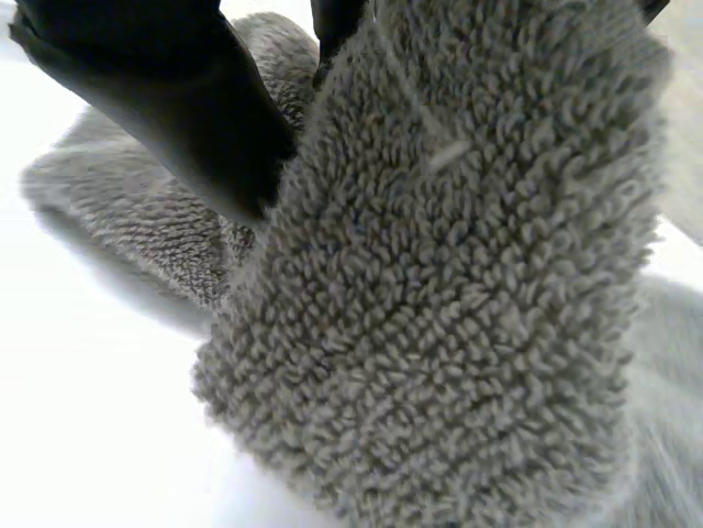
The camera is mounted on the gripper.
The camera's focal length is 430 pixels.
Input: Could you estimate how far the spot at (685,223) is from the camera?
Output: 56.0 centimetres.
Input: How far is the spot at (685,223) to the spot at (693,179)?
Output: 5.7 centimetres.
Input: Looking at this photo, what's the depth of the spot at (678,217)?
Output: 56.7 centimetres.
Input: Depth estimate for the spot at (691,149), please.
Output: 55.3 centimetres.
